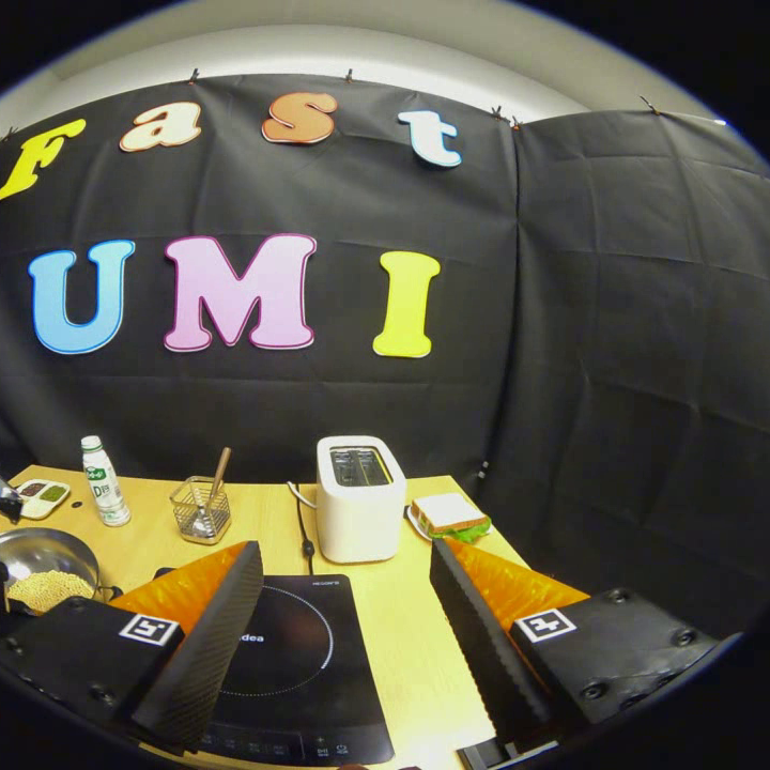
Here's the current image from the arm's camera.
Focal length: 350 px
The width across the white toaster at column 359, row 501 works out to 12.5 centimeters.
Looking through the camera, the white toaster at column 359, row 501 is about 45.7 centimeters away.
